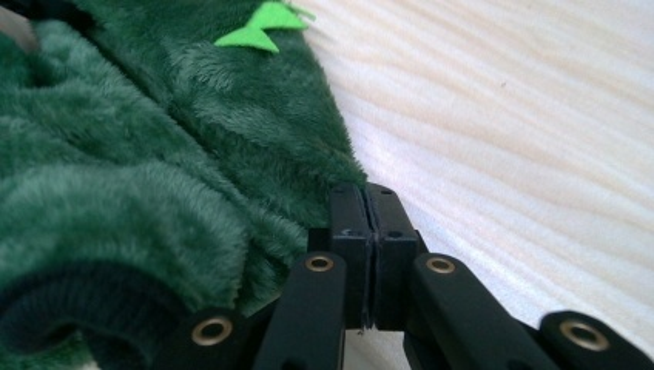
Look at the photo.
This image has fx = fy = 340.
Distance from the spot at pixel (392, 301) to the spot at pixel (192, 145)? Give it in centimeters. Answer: 6.9 centimeters.
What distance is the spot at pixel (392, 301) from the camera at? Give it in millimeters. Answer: 75 millimeters.
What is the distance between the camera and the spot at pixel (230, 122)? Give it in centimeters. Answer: 9.5 centimeters.
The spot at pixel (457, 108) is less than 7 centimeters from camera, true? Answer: No.
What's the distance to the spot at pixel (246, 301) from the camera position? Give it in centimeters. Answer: 9.2 centimeters.
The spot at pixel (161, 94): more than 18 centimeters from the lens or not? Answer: No.
